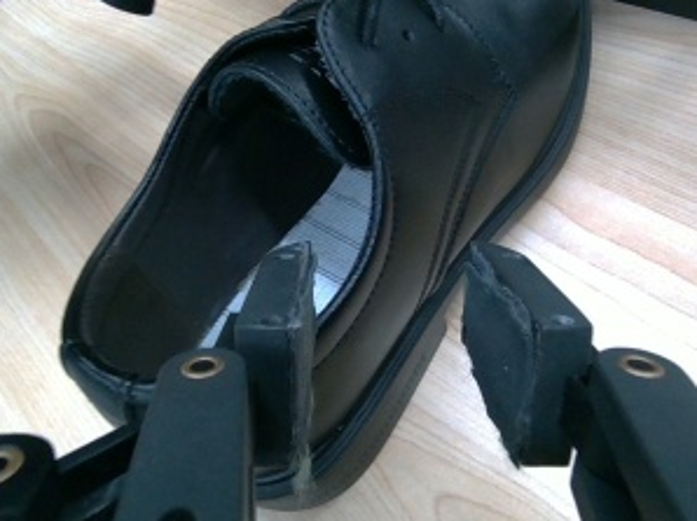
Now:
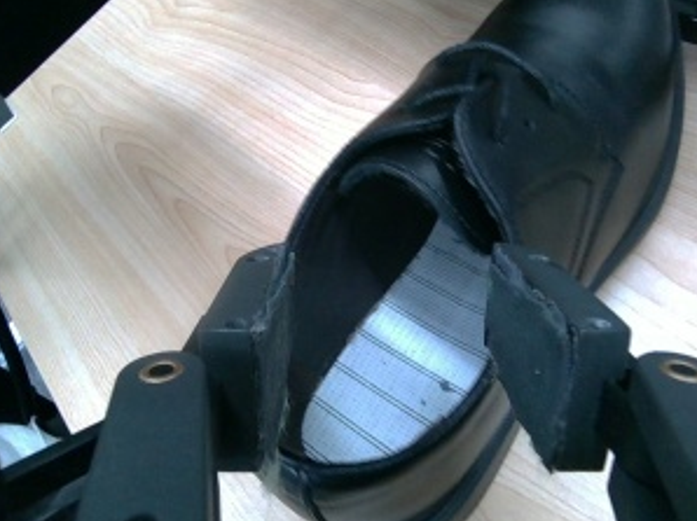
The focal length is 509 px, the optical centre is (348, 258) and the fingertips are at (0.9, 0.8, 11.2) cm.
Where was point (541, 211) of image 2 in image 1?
[417, 126]
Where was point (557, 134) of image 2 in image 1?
[441, 52]
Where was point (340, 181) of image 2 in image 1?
[207, 95]
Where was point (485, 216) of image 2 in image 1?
[349, 120]
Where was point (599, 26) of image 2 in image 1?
out of view
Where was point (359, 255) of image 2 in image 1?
[249, 195]
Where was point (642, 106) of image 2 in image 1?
[546, 48]
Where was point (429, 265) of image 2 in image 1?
[330, 211]
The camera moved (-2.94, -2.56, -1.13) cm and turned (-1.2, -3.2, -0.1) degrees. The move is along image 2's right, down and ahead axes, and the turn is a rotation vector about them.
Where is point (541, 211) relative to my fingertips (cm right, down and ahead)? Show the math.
In image 1: (417, 126)
Lens distortion: small
Without the rotation = (417, 126) rotated by (1.2, 3.2, 0.1) degrees = (447, 113)
Disparity in y = 113 - 211 = -98 px
Pixels from centre = 113 - 258 = -145 px
Depth = (focal length * move down - pixels from centre * move ahead) / disparity = (509 * (-2.56) - (-145) * (-1.13)) / (-98) = (-1303.04 - 163.85) / (-98) = -1466.89 / (-98) = 15.0 cm
Right of the camera = (x - centre x) * depth / focal length = (541 - 348) * 15.0 / 509 = 5.7 cm
Down from the camera = (y - centre y) * depth / focal length = (211 - 258) * 15.0 / 509 = -1.4 cm
Offset = (right, down, depth) - fingertips = (5.7, -1.4, 15.0) - (0.9, 0.8, 11.2) = (4.8, -2.2, 3.8) cm
Between the fingers? no
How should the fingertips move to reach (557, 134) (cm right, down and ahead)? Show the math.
In image 1: (441, 52)
Lens distortion: small
Without the rotation = (441, 52) rotated by (1.2, 3.2, 0.1) degrees = (472, 37)
Disparity in y = 37 - 134 = -97 px
Pixels from centre = 37 - 258 = -221 px
Depth = (focal length * move down - pixels from centre * move ahead) / disparity = (509 * (-2.56) - (-221) * (-1.13)) / (-97) = (-1303.04 - 249.73) / (-97) = -1552.77 / (-97) = 16.0 cm
Right of the camera = (x - centre x) * depth / focal length = (557 - 348) * 16.0 / 509 = 6.6 cm
Down from the camera = (y - centre y) * depth / focal length = (134 - 258) * 16.0 / 509 = -3.9 cm
Offset = (right, down, depth) - fingertips = (6.6, -3.9, 16.0) - (0.9, 0.8, 11.2) = (5.7, -4.7, 4.8) cm
Between the fingers? no
